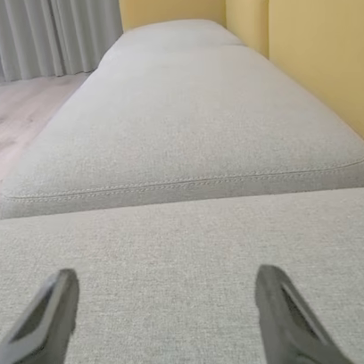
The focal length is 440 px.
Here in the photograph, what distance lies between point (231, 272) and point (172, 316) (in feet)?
0.193

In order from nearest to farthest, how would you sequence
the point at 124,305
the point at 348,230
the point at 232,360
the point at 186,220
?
1. the point at 232,360
2. the point at 124,305
3. the point at 348,230
4. the point at 186,220

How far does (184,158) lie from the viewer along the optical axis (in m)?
0.609

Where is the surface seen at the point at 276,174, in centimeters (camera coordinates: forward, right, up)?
(57.7, 12.0, 0.8)

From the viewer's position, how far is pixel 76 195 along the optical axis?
583 millimetres

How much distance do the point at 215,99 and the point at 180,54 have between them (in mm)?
577

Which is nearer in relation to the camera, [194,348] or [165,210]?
[194,348]

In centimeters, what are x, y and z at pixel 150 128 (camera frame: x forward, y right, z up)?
(68.7, -4.9, 7.9)

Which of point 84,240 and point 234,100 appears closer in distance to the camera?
point 84,240

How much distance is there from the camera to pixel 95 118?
78.1 cm

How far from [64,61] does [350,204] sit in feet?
11.735

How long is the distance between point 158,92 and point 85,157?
30.6cm

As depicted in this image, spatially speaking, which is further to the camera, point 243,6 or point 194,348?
point 243,6

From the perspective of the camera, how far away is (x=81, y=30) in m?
3.587

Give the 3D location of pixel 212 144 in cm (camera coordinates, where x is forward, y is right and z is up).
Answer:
(63.0, 4.1, 5.0)

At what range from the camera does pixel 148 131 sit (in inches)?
26.83

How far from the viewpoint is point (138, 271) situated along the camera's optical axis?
301mm

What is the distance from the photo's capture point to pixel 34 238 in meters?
0.371

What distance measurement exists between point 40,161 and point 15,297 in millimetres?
394

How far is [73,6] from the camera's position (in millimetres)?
3523

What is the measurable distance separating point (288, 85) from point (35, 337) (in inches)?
35.26

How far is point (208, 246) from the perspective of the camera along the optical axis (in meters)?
0.331

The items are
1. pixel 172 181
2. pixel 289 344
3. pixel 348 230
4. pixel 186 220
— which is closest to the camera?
pixel 289 344
